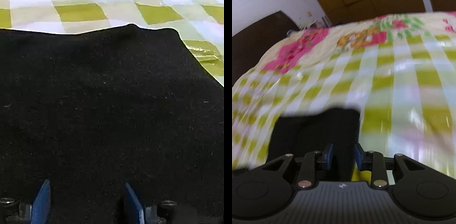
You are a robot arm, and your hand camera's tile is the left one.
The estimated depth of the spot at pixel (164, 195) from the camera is 14.3 cm.
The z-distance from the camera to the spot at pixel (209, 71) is 31.6 cm.
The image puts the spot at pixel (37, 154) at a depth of 15.2 cm.
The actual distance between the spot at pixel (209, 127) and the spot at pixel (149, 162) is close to 4.8 cm.
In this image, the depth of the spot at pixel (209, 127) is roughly 17.9 cm.
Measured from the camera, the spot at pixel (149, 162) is 15.6 cm away.
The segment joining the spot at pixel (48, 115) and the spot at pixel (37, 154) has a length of 2.7 cm.
